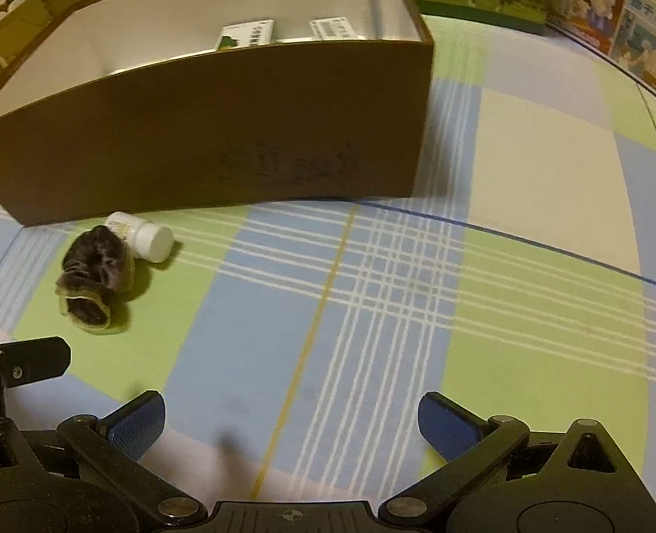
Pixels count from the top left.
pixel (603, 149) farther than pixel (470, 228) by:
0.039 m
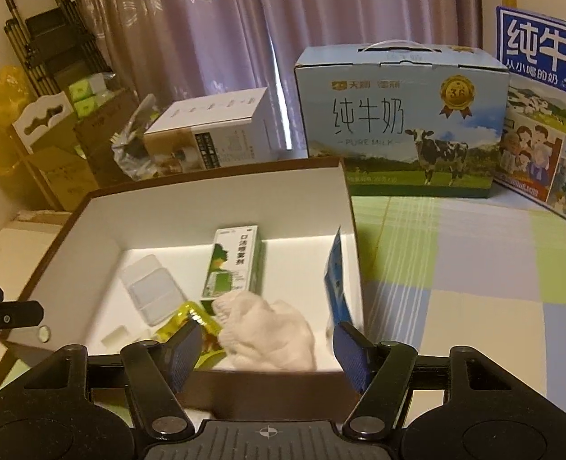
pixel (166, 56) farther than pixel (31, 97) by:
0.320 m
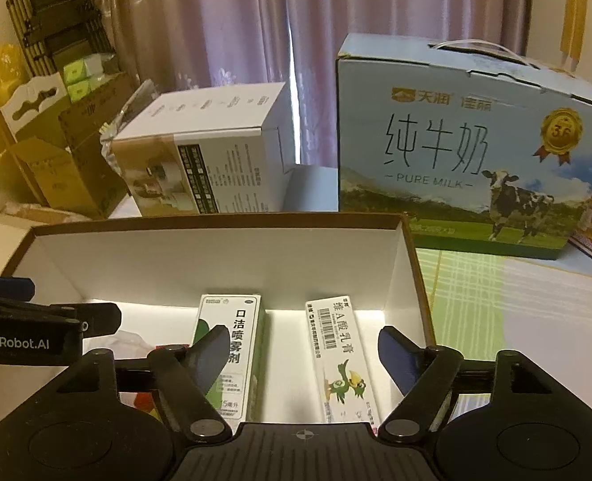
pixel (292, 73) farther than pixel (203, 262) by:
0.906 m
